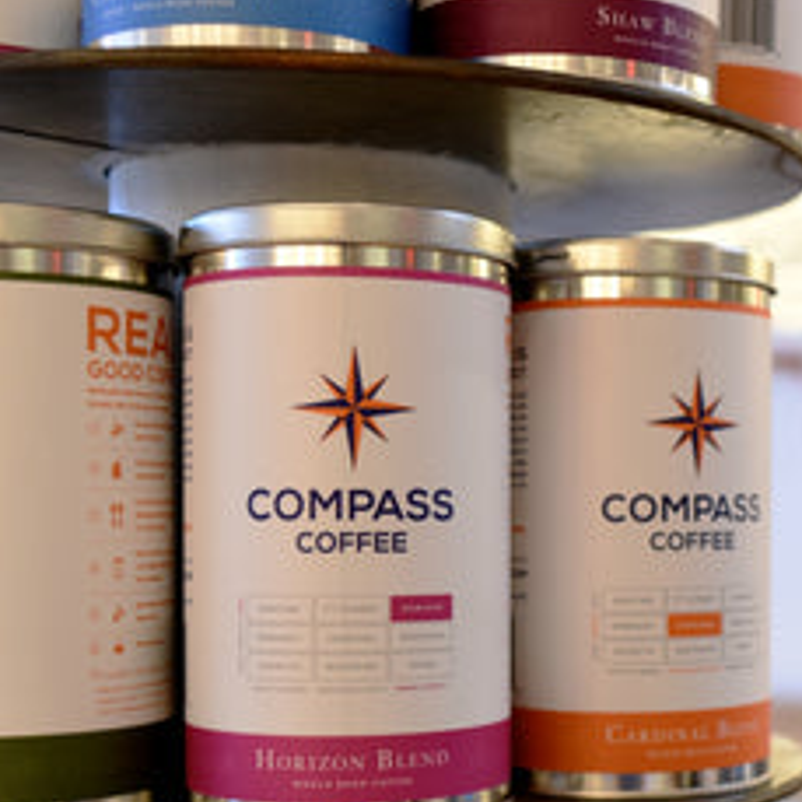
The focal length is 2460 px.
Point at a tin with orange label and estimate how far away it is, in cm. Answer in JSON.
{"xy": [639, 520], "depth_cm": 73.0}
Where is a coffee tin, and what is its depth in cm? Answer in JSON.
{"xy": [344, 520], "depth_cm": 67.5}
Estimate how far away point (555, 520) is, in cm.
73.1
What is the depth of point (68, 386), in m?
0.679
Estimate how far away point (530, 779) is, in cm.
73.7
